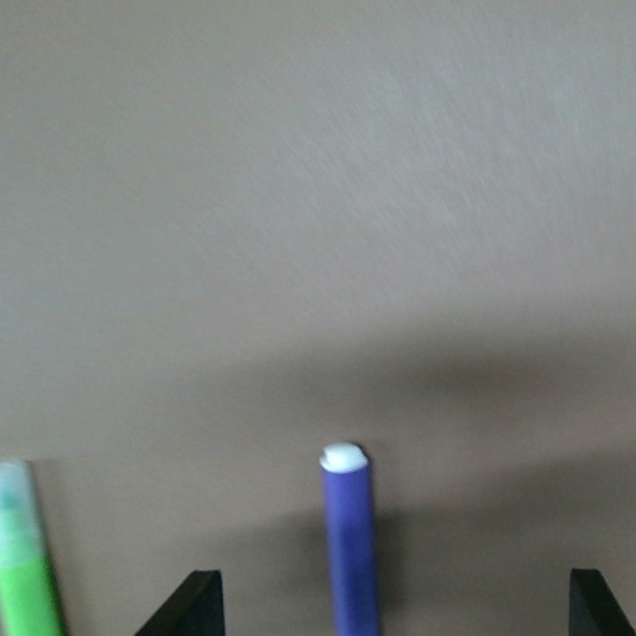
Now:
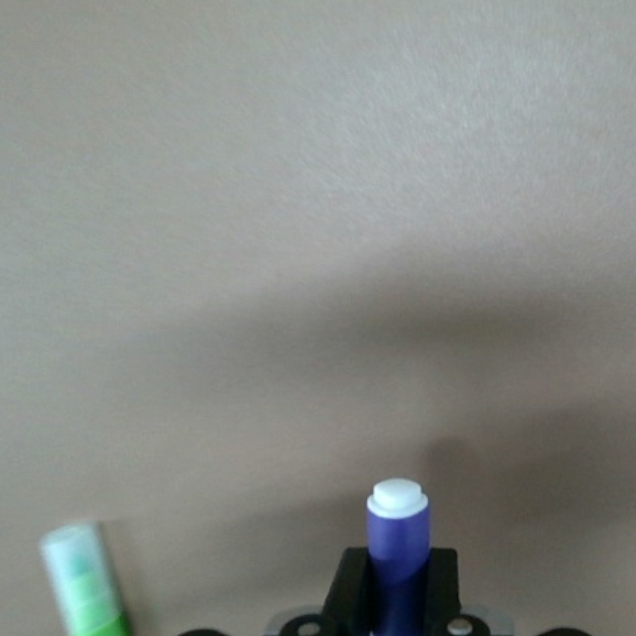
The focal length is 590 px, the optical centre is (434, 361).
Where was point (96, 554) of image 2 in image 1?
[24, 491]
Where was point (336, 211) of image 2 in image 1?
[266, 173]
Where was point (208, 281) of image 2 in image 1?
[146, 232]
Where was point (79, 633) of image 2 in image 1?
[0, 564]
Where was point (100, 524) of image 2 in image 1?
[31, 462]
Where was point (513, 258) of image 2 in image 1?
[428, 225]
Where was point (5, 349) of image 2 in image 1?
out of view
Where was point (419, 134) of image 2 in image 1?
[345, 105]
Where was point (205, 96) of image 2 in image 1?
[153, 61]
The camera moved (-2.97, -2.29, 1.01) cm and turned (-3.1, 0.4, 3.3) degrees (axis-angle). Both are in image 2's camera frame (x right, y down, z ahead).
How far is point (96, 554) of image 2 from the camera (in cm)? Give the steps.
Same point in image 1: (24, 491)
Lens distortion: small
With the camera's turn undone = (24, 491) rotated by (3.1, -0.4, -3.3) degrees = (30, 482)
Shift in y = 482 - 554 = -72 px
Pixels from centre = 482 - 361 = 121 px
Depth = (focal length * move down - pixels from centre * move ahead) / shift = (590 * (-2.29) - 121 * 1.01) / (-72) = (-1351.1 - 122.21) / (-72) = -1473.31 / (-72) = 20.5 cm
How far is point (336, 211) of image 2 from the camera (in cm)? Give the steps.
Same point in image 1: (266, 173)
Lens distortion: small
With the camera's turn undone = (266, 173) rotated by (3.1, -0.4, -3.3) degrees = (247, 147)
Shift in x = 247 - 336 = -89 px
Pixels from centre = 247 - 434 = -187 px
Depth = (focal length * move right - pixels from centre * move ahead) / shift = (590 * (-2.97) - (-187) * 1.01) / (-89) = (-1752.3 - (-188.87)) / (-89) = -1563.43 / (-89) = 17.6 cm
